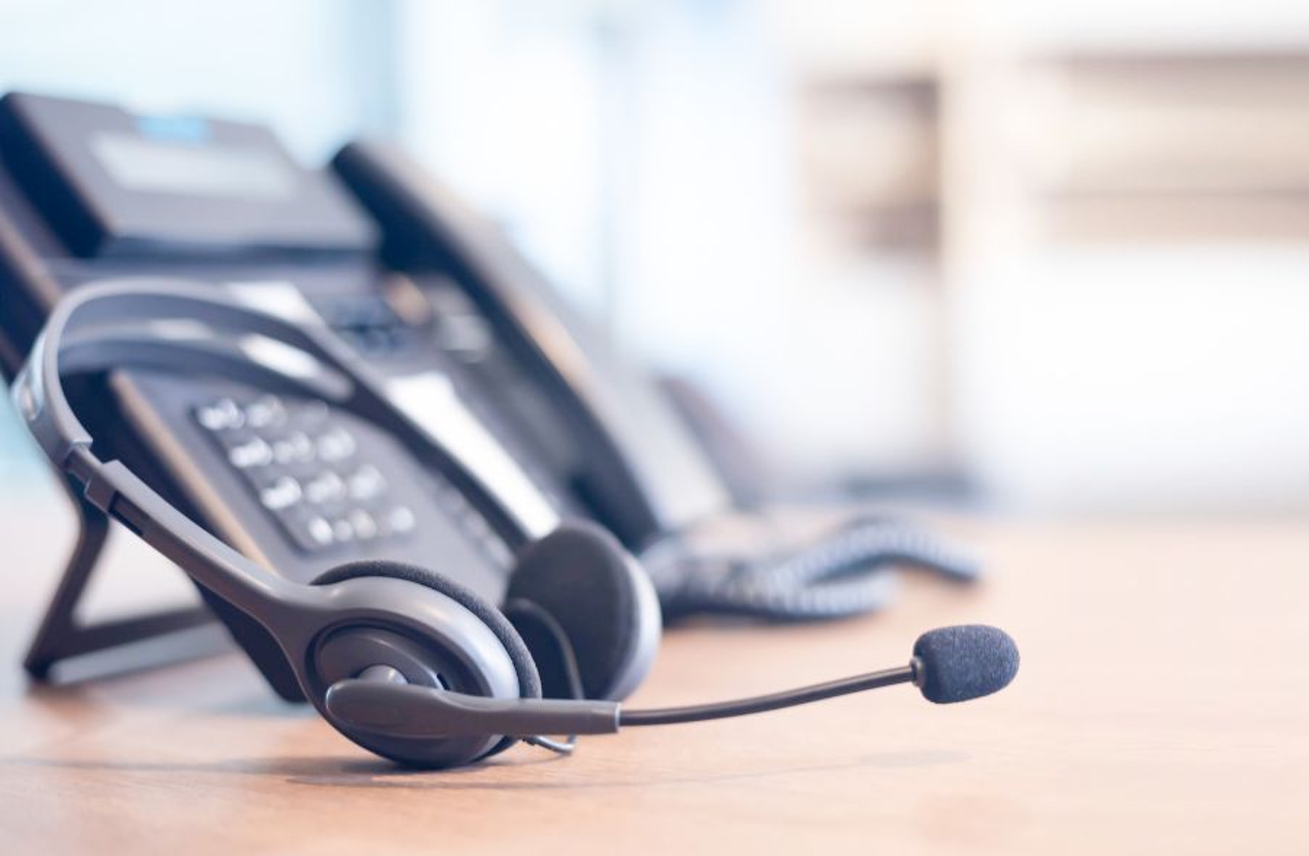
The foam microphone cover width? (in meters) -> 0.022
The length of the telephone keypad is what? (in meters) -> 0.064
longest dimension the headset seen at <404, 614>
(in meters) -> 0.229
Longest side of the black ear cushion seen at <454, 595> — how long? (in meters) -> 0.050
